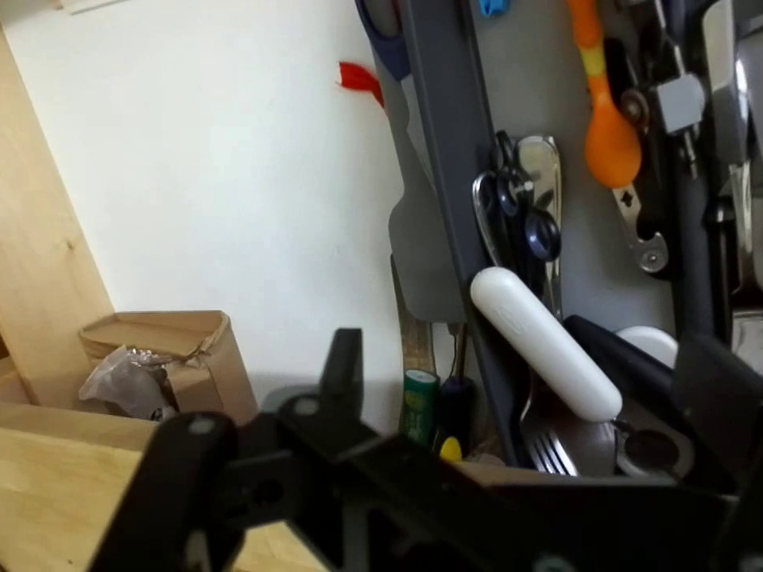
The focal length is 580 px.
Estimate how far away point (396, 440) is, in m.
0.10
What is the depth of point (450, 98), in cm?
30.0
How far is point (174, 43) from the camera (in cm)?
40.5
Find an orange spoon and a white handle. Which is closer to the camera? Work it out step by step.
Orange spoon: pixel (613, 144), depth ≈ 26.8 cm
White handle: pixel (528, 326), depth ≈ 30.9 cm
Comparison: 26.8 < 30.9
Closer to the camera: orange spoon
